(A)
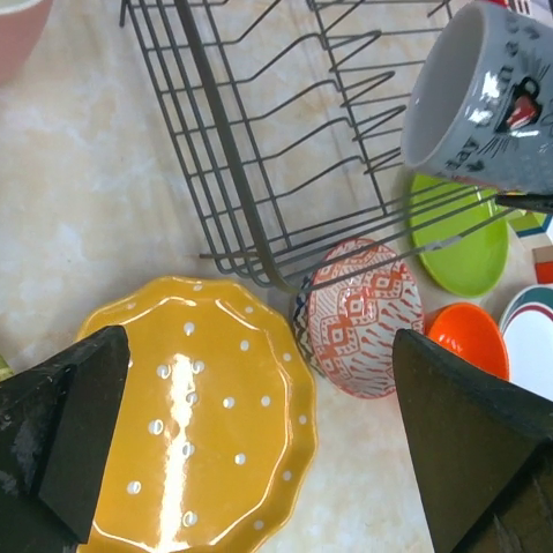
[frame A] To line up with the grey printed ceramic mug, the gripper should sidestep right.
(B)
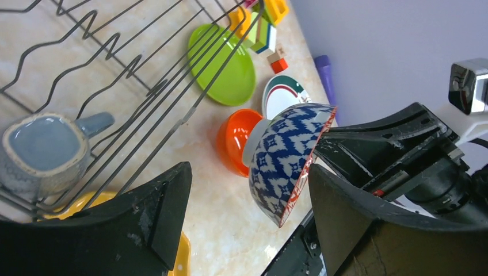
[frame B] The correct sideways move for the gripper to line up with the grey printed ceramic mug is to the left.
